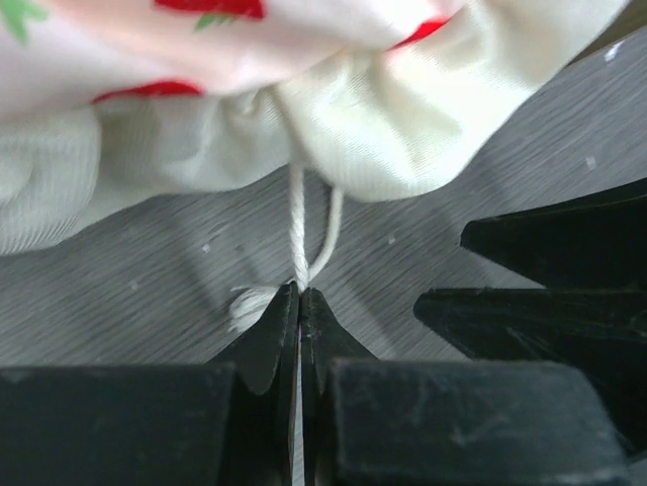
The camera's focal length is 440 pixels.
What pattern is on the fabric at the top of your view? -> It has red shapes with some green leafy bits on a pale pink background.
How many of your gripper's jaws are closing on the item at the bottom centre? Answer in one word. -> Two
Of the spot near 402,100 and the spot at 221,281, which lies nearer to the camera? -> the spot near 402,100
How do the spot at 437,89 and the spot at 188,289 compare, which is closer to the camera? -> the spot at 437,89
Calculate the distance from the spot at 366,79 to the spot near 402,100. (in centimetres) -> 0.9 centimeters
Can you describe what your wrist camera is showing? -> Black gripper jaws are pinching a white cord that hangs from a gathered cream and pink printed fabric item, above a grey surface with small pale specks.
